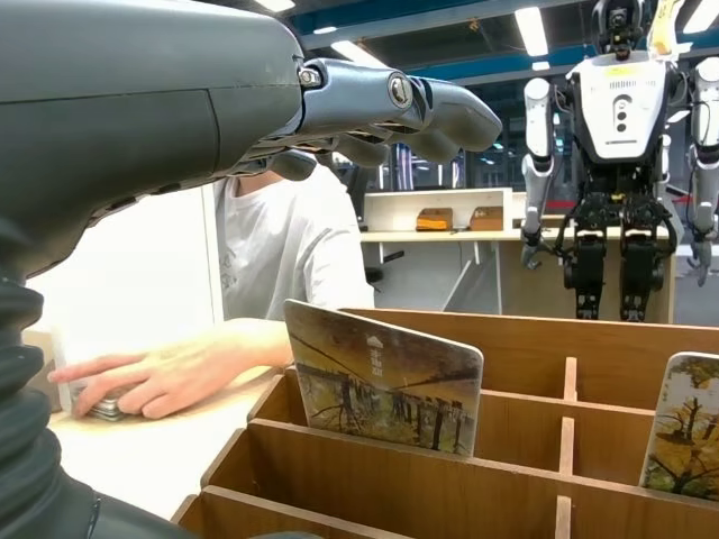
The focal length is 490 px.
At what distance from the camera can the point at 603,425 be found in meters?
0.138

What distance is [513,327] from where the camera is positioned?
17.9 cm

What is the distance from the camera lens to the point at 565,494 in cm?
12.1

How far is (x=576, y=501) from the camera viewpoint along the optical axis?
121 millimetres

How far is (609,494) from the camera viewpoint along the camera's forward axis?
117 mm

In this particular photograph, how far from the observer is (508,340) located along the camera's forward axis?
181 mm

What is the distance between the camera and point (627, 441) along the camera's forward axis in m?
0.135
